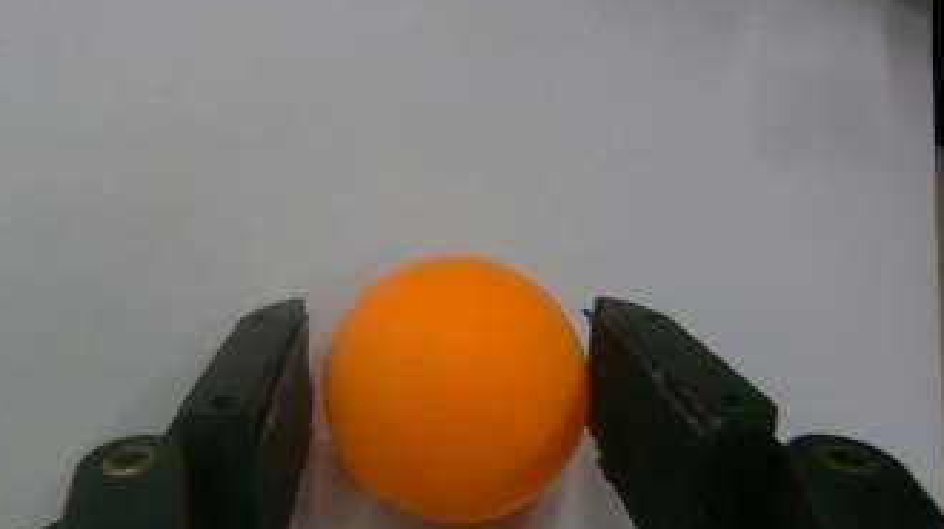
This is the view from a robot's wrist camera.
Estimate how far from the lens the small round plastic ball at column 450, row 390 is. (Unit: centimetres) 7.5 centimetres.
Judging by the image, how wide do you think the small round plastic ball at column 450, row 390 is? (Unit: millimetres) 36 millimetres.
